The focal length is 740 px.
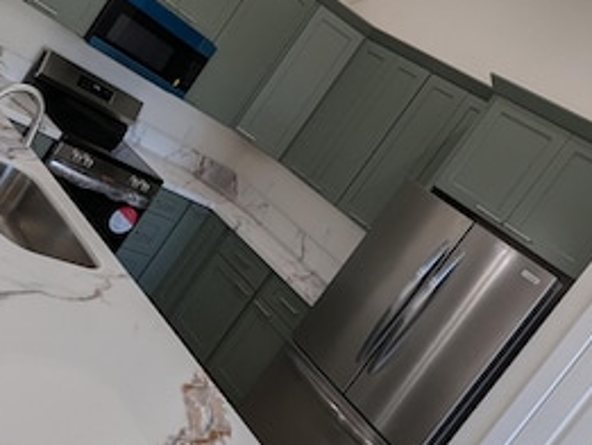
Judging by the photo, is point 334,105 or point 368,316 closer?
point 368,316

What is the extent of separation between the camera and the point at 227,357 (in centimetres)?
400

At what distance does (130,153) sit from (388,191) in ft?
4.60

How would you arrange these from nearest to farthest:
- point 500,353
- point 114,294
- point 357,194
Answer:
point 114,294, point 500,353, point 357,194

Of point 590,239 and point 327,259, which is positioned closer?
point 590,239

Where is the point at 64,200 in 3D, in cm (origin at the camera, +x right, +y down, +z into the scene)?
(-71, -7, 226)

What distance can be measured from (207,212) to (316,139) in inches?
30.2

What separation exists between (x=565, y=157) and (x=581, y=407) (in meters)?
1.05

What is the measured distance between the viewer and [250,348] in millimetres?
3927

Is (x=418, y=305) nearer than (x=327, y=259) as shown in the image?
Yes

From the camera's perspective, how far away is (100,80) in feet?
13.0

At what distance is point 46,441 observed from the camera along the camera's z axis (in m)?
1.20

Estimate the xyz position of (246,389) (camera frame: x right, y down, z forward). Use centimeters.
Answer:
(-26, 86, 385)

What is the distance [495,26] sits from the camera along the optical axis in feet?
13.4

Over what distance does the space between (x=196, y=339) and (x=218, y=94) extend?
138 centimetres

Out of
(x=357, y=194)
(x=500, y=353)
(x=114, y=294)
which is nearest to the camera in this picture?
(x=114, y=294)

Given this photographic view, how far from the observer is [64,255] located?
2.18m

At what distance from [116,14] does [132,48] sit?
20 centimetres

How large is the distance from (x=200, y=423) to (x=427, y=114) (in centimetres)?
270

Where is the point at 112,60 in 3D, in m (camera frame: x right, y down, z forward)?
(-0.99, -0.87, 3.90)

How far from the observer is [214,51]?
12.8 ft

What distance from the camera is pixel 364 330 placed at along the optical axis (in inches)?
131

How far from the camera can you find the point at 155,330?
179 cm
